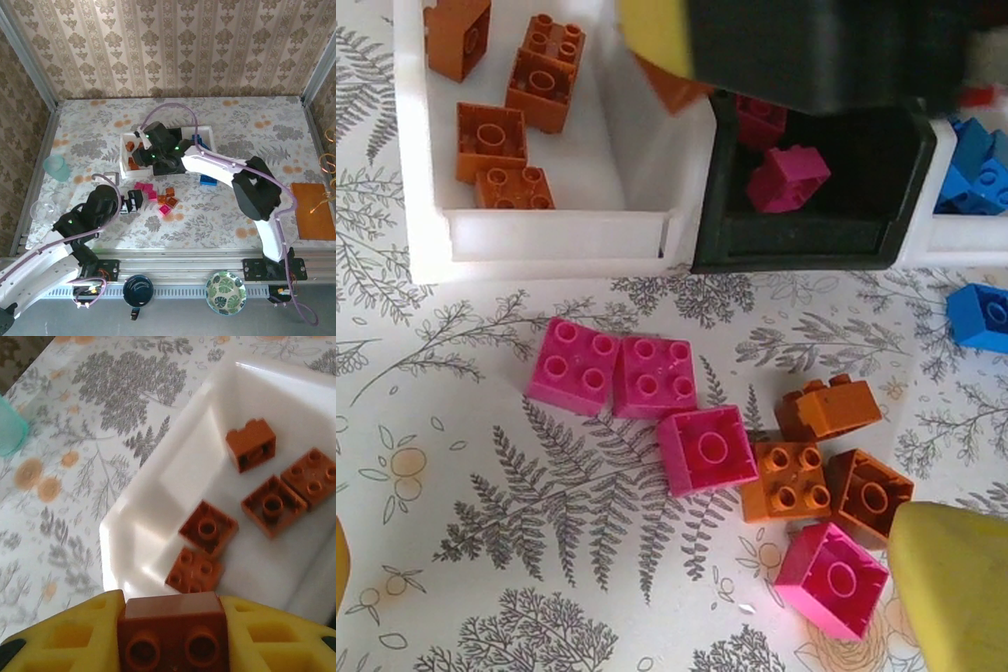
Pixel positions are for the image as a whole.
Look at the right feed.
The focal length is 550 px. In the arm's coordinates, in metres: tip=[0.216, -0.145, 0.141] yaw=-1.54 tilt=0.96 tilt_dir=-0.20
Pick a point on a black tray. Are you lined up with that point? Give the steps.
Black tray: at (798, 242)
Going straight down, the gripper lands at: (512, 577)
Offset right in the image ~ 0.123 m
Offset up in the image ~ 0.146 m
Image right, in the arm's axes = (cos(yaw), sin(yaw)) = (cos(-1.54), sin(-1.54)) = (0.031, -1.000)
Image up, in the arm's axes = (-sin(yaw), cos(yaw)) = (1.000, 0.031)
Move = offset right * image right + offset up * image up = 0.123 * (0.031, -1.000) + 0.146 * (1.000, 0.031) = (0.150, -0.118) m
Goal = tip + move = (0.216, -0.145) + (0.150, -0.118) = (0.366, -0.263) m
Distance to move = sqrt(0.150**2 + (-0.118)**2) = 0.191 m
Lined up (within 0.02 m)? 0.191 >= 0.02, so no
